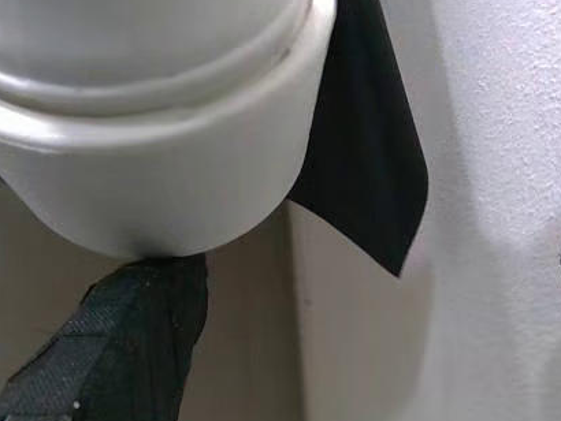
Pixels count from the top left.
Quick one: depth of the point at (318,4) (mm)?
69mm

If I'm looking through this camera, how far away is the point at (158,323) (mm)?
81mm

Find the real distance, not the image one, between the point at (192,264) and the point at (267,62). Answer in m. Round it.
0.04m

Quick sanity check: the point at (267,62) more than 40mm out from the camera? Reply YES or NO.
YES

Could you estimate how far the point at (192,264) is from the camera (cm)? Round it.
10cm

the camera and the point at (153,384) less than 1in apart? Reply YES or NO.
NO

